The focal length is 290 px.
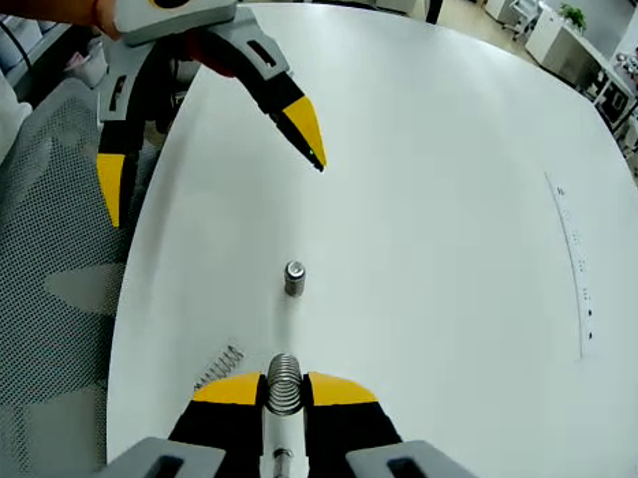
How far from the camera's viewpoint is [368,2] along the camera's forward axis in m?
2.146

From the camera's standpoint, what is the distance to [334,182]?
30.4 cm

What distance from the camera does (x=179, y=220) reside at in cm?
27.0

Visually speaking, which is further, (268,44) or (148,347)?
(148,347)

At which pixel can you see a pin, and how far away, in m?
[279,462], 0.175 m

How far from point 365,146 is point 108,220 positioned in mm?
308

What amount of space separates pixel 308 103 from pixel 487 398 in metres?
0.313

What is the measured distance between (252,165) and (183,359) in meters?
0.211

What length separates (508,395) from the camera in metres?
0.227

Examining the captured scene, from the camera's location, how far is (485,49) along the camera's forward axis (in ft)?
1.717

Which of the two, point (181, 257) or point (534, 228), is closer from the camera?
point (181, 257)

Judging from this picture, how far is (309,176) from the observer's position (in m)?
0.304

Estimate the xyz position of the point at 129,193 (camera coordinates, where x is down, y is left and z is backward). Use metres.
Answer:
(-0.031, 0.123, -0.157)

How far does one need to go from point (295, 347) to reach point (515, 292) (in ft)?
0.831

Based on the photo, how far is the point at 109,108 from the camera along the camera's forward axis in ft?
0.442

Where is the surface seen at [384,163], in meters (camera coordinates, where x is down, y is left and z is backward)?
(-0.087, -0.077, -0.322)

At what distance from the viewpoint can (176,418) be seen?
0.640 ft

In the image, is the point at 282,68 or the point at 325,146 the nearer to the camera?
the point at 282,68
